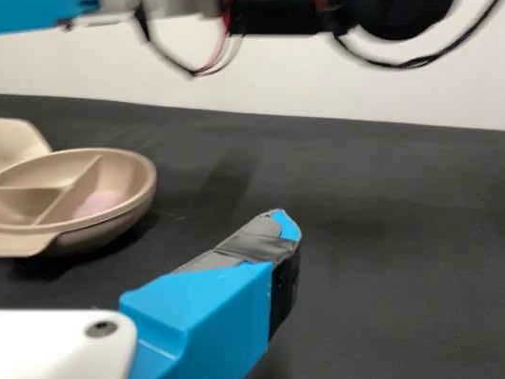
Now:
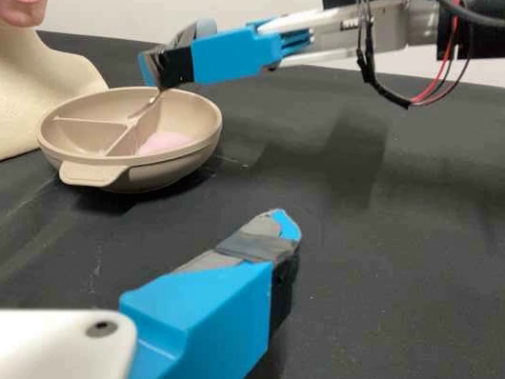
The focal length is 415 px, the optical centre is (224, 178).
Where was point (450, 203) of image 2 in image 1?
[363, 240]
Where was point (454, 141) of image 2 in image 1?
[370, 180]
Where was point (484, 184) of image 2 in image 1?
[394, 219]
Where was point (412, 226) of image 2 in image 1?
[329, 265]
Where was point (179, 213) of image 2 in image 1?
[113, 273]
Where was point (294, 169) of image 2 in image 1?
[226, 218]
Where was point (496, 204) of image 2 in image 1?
[404, 237]
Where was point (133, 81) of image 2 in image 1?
[76, 141]
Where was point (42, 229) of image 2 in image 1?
out of view
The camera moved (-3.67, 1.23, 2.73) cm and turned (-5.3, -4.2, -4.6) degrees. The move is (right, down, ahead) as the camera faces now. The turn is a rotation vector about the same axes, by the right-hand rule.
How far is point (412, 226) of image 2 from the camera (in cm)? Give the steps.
Same point in image 1: (329, 265)
Lens distortion: small
Corrected for the turn = (329, 265) rotated by (5.3, 4.2, 4.6) degrees = (354, 236)
Parallax in x = 354 − 412 = -58 px
Pixels from centre = 354 − 224 = 130 px
Depth = (focal length × move right − pixels from centre × move ahead) / parallax = (415 × (-3.67) − 130 × 2.73) / (-58) = (-1523.05 − 354.9) / (-58) = -1877.95 / (-58) = 32.4 cm
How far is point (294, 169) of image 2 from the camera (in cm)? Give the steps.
Same point in image 1: (226, 218)
Lens distortion: small
Corrected for the turn = (226, 218) rotated by (5.3, 4.2, 4.6) degrees = (255, 181)
Parallax in x = 255 − 294 = -39 px
Pixels from centre = 255 − 224 = 31 px
Depth = (focal length × move right − pixels from centre × move ahead) / parallax = (415 × (-3.67) − 31 × 2.73) / (-39) = (-1523.05 − 84.63) / (-39) = -1607.68 / (-39) = 41.2 cm
